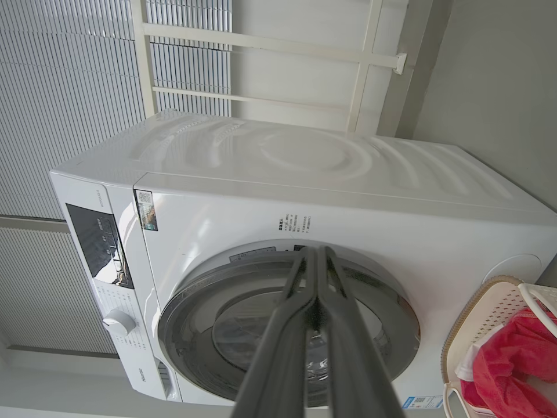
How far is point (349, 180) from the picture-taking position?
0.455 m

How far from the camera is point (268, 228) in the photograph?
439 millimetres

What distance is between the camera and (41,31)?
1019mm

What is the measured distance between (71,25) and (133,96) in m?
0.282

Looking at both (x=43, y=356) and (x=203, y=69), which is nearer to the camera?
(x=203, y=69)

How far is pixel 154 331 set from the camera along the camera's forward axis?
56.7 centimetres

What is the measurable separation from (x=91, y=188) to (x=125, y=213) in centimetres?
5.5

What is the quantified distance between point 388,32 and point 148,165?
97.0cm

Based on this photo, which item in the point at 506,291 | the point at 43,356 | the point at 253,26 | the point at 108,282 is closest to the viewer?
the point at 506,291

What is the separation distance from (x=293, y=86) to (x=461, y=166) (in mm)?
755

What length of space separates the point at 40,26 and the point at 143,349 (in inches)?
44.76

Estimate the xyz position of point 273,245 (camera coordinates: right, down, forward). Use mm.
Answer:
(-7, 56, 440)

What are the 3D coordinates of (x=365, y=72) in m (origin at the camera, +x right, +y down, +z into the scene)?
(0.323, -0.508, 1.029)

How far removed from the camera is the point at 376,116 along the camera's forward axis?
1.119 m

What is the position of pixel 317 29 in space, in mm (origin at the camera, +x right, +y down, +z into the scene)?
(139, -643, 1003)

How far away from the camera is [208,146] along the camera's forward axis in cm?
52.4

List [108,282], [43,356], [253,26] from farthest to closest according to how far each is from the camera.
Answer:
[43,356] → [253,26] → [108,282]

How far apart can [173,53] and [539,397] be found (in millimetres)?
1257

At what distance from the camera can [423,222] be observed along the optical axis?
405 mm

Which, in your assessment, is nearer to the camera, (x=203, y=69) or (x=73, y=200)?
(x=73, y=200)

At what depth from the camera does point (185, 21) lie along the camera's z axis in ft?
3.145

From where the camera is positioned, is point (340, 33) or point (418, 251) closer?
point (418, 251)

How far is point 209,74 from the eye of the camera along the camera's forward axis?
1.053 meters
